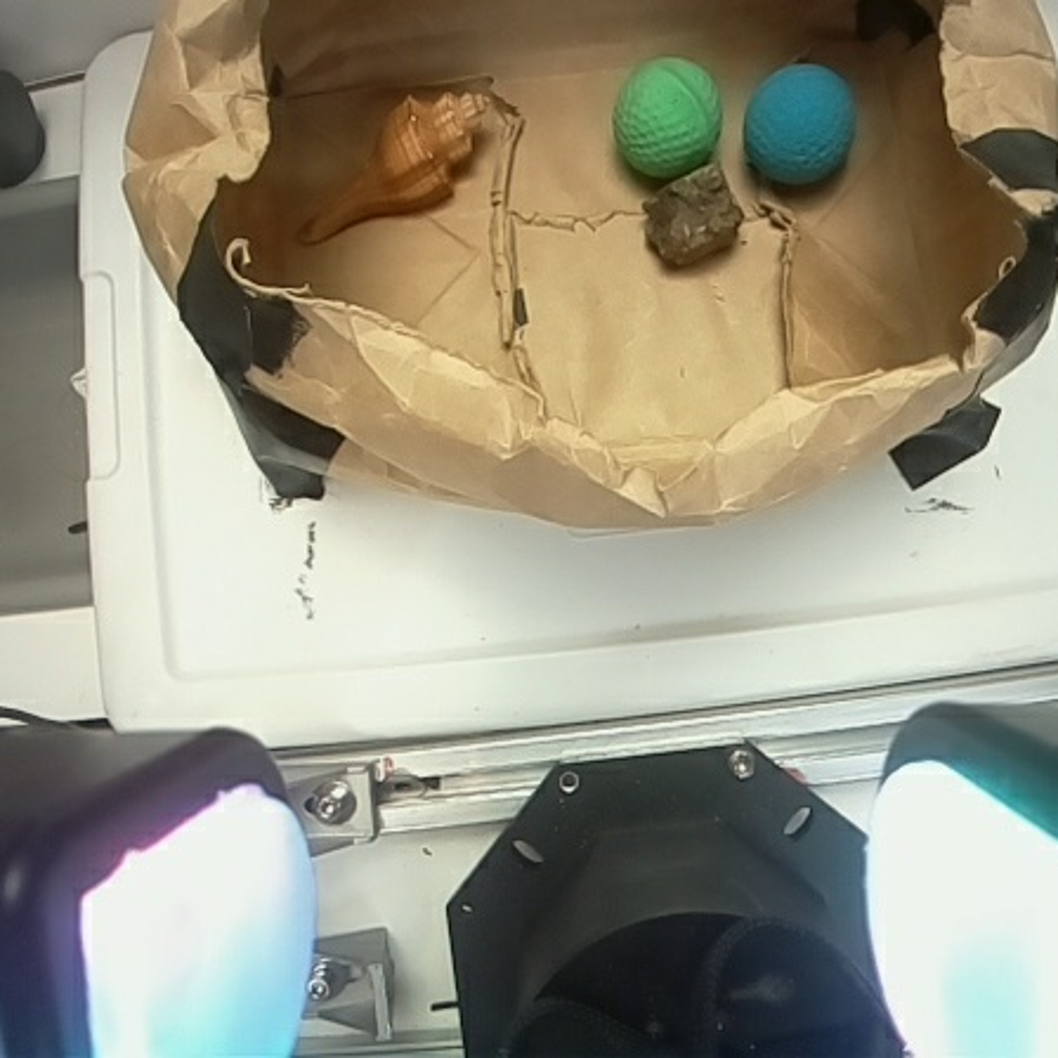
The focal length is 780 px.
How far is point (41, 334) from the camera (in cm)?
34.2
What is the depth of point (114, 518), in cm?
30.9
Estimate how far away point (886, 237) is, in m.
0.29
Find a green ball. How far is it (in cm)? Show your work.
Pixel: (667, 116)
Opposite edges: (667, 57), (667, 180)
Size in the image = 180 - 57 = 123 px
Actual size ≈ 4.4 cm
Distance from the camera = focal length * actual size / size in the image = 780 * 4.4 / 123 = 27.9 cm
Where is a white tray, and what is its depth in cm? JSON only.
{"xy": [627, 610], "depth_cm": 29.9}
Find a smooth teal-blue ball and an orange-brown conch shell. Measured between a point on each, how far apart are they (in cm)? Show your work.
Smooth teal-blue ball: pixel (804, 123), depth ≈ 27.8 cm
Orange-brown conch shell: pixel (407, 157), depth ≈ 28.0 cm
Offset across the image ≈ 14.5 cm
Depth offset = 28.0 - 27.8 = 0.2 cm
Total distance = sqrt(offset across the image^2 + depth offset^2) = sqrt(14.5^2 + 0.2^2) = 14.5 cm
